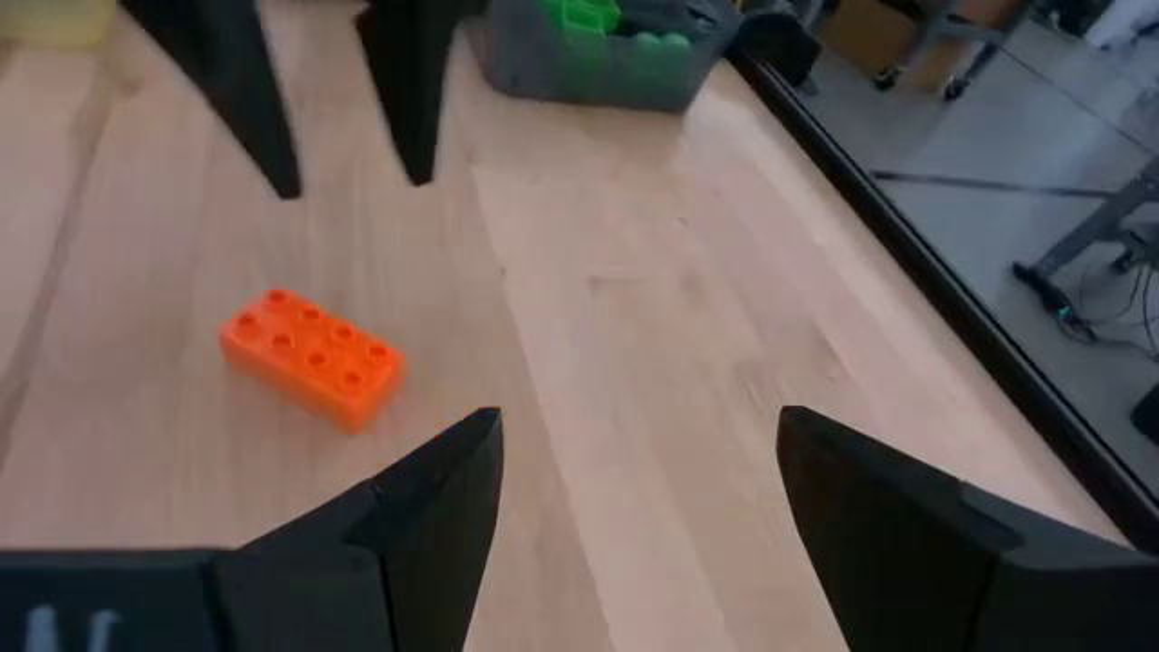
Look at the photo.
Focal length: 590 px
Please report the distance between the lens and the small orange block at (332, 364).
22 centimeters
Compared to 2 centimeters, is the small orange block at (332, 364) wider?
yes
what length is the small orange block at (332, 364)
6 centimeters
